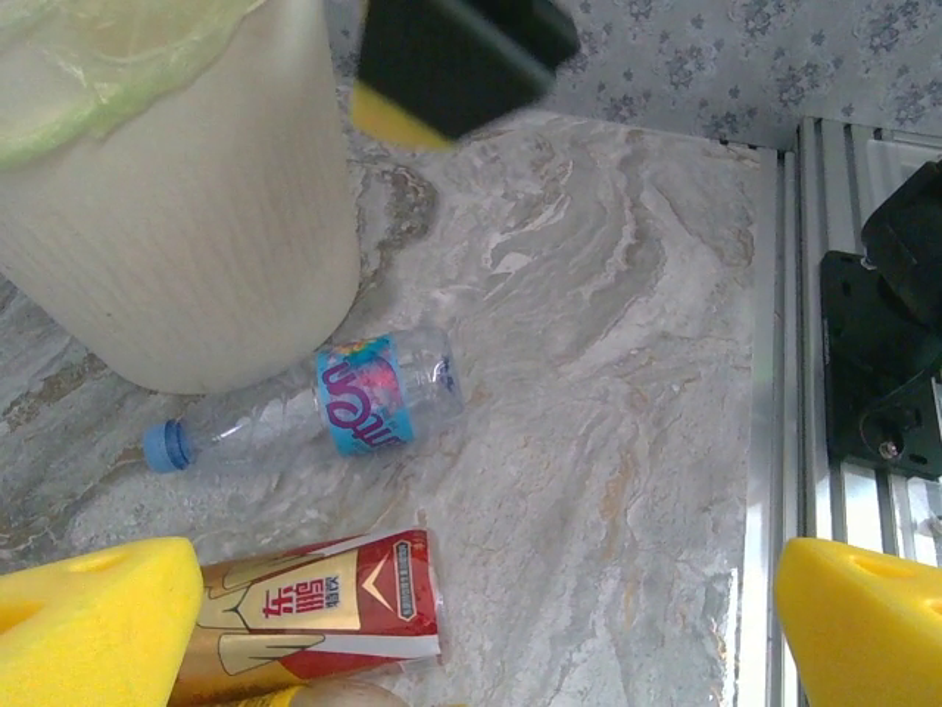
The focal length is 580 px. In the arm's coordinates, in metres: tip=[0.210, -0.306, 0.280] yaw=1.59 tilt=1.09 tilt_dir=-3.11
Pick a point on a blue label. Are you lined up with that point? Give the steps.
Blue label: pixel (361, 391)
Going straight down, the gripper lands: below the picture
Offset right in the picture ~ -0.079 m
Offset up in the picture ~ 0.162 m
Picture right, in the arm's axes = (cos(yaw), sin(yaw)) = (cos(1.59), sin(1.59)) = (-0.019, 1.000)
Picture up, in the arm's axes = (-sin(yaw), cos(yaw)) = (-1.000, -0.019)
Move = offset right * picture right + offset up * picture up = -0.079 * (-0.019, 1.000) + 0.162 * (-1.000, -0.019) = (-0.160, -0.082) m
Target = tip + move = (0.210, -0.306) + (-0.160, -0.082) = (0.050, -0.388) m
Length of the move = sqrt((-0.160)**2 + (-0.082)**2) = 0.180 m
Lined up (within 0.02 m)? 0.180 >= 0.02, so no
